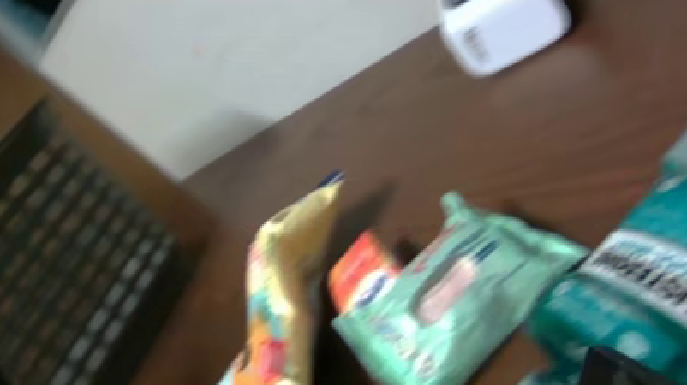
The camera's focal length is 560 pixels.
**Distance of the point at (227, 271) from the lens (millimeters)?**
Around 629mm.

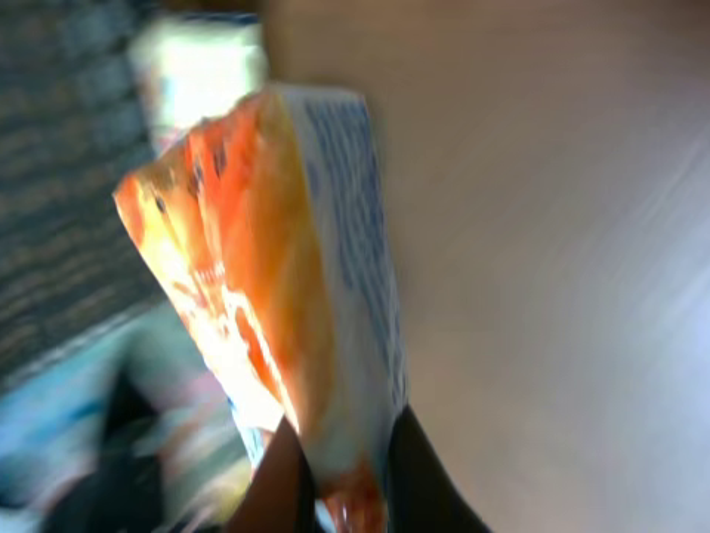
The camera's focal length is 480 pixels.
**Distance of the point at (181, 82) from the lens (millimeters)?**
Around 297mm.

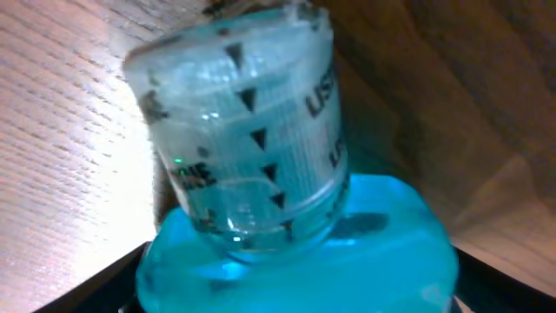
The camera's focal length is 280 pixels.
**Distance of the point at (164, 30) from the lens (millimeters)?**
Around 62mm.

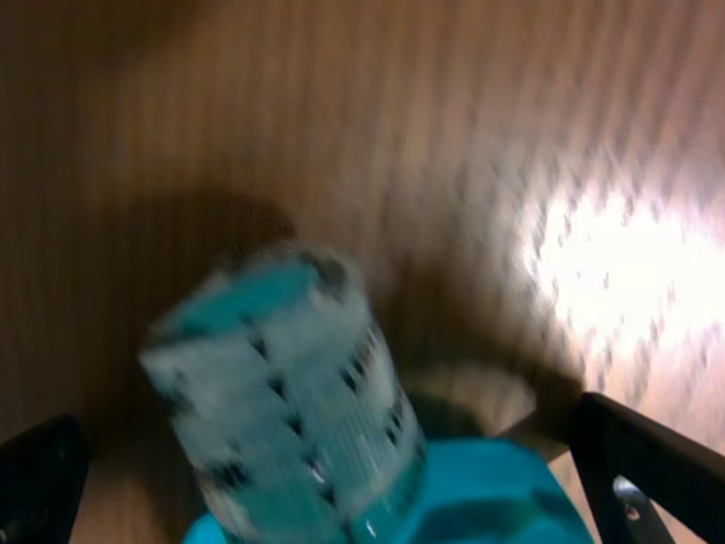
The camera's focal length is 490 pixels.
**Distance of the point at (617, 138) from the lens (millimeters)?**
Around 82mm.

